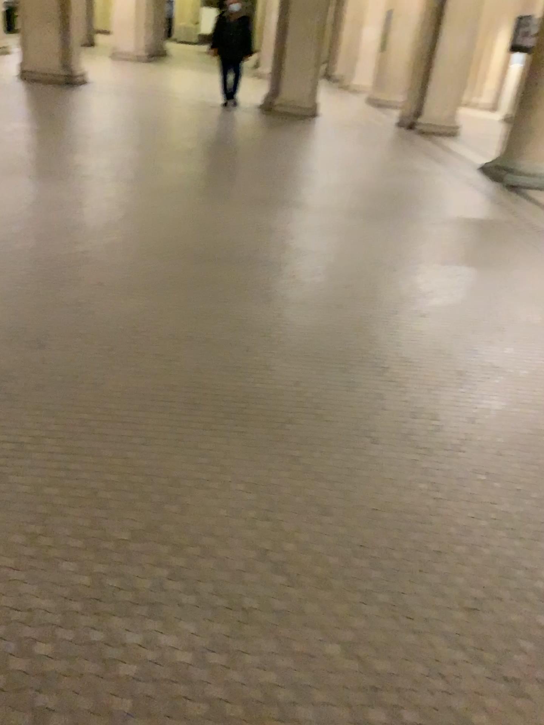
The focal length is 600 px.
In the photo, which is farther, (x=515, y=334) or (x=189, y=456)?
(x=515, y=334)

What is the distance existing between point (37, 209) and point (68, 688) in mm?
3437

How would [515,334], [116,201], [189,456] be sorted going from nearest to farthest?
[189,456]
[515,334]
[116,201]

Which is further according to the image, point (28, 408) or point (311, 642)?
point (28, 408)

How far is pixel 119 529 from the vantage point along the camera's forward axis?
167 centimetres

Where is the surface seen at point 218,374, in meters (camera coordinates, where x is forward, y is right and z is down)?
(2.48, -0.22, 0.08)

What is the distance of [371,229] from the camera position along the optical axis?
15.1 feet

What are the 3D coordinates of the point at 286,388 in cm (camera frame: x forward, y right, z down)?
(245, 6, 14)

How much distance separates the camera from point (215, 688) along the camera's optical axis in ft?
4.28

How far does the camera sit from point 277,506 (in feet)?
6.03

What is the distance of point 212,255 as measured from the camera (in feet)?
12.1

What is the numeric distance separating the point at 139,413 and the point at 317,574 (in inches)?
35.3

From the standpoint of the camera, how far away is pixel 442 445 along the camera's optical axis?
224 centimetres

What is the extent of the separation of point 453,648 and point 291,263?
2.61 metres

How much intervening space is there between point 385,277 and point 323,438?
5.97 ft

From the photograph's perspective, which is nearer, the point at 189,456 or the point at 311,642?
the point at 311,642

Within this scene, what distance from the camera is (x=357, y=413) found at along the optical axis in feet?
7.72

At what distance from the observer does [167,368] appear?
8.11 ft

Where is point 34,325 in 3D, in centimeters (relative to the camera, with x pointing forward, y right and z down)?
(264, -104, -13)

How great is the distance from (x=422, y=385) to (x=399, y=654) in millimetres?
1355

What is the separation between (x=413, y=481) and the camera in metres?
2.03

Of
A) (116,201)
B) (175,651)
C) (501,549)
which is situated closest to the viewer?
(175,651)

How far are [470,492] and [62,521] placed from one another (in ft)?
4.25
